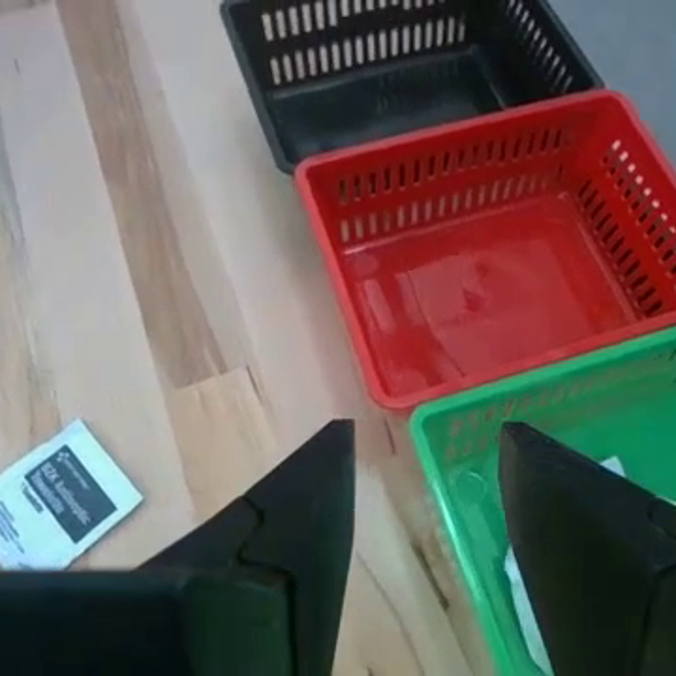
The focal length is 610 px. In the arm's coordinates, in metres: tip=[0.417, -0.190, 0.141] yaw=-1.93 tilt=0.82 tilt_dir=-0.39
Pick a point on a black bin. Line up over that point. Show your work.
Black bin: pixel (367, 68)
Spot straight below the gripper: (384, 555)
Offset right in the image ≈ -0.009 m
Offset up in the image ≈ 0.258 m
Image right, in the arm's axes = (cos(yaw), sin(yaw)) = (cos(-1.93), sin(-1.93)) = (-0.352, -0.936)
Image up, in the arm's axes = (-sin(yaw), cos(yaw)) = (0.936, -0.352)
Move = offset right × image right + offset up × image up = -0.009 × (-0.352, -0.936) + 0.258 × (0.936, -0.352) = (0.245, -0.082) m
Goal = tip + move = (0.417, -0.190) + (0.245, -0.082) = (0.662, -0.272) m
Length of the move = √(0.245² + (-0.082)²) = 0.258 m
Lined up already (within 0.02 m)? 0.258 ≥ 0.02, so no
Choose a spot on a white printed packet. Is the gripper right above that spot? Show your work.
White printed packet: pixel (51, 506)
Spot straight below the gripper: (384, 555)
Offset right in the image ≈ -0.136 m
Offset up in the image ≈ 0.017 m
Image right, in the arm's axes = (cos(yaw), sin(yaw)) = (cos(-1.93), sin(-1.93)) = (-0.352, -0.936)
Image up, in the arm's axes = (-sin(yaw), cos(yaw)) = (0.936, -0.352)
Move = offset right × image right + offset up × image up = -0.136 × (-0.352, -0.936) + 0.017 × (0.936, -0.352) = (0.064, 0.121) m
Goal = tip + move = (0.417, -0.190) + (0.064, 0.121) = (0.481, -0.069) m
Length of the move = √(0.064² + 0.121²) = 0.137 m
Lined up (within 0.02 m)? 0.137 ≥ 0.02, so no
